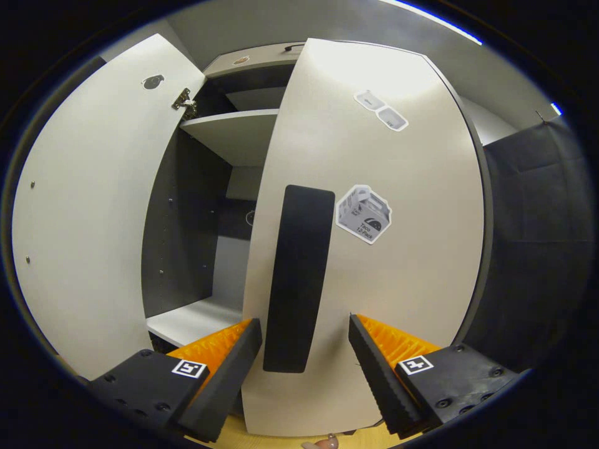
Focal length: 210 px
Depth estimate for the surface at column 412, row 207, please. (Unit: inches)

about 6.2 inches

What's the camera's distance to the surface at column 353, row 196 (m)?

about 0.160 meters

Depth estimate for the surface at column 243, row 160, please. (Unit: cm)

about 47.0 centimeters

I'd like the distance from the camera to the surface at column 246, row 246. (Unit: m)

about 0.477 meters

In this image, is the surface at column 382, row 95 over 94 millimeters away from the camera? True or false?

true

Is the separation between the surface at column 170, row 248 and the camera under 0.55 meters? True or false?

true

